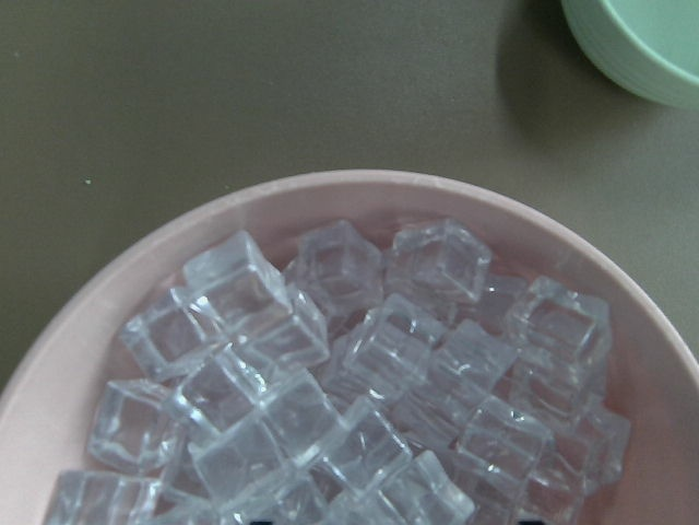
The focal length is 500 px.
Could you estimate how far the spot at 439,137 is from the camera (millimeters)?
237 millimeters

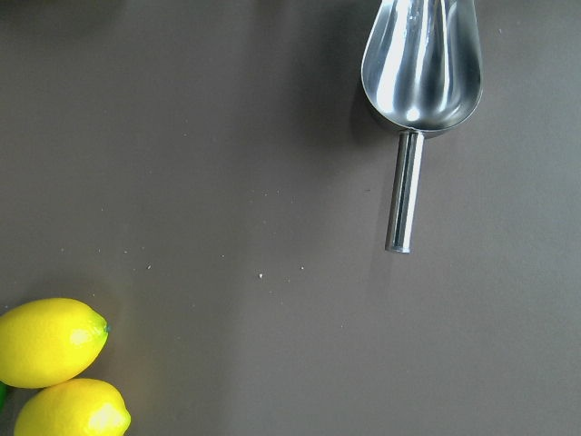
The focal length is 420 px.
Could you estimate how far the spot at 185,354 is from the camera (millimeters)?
367 millimeters

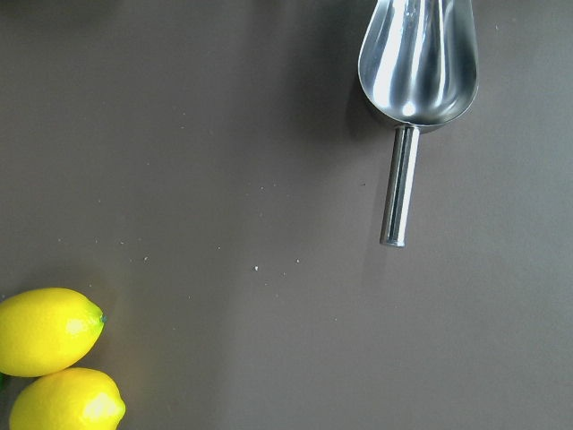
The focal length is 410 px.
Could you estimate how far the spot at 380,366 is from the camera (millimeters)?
368 millimeters

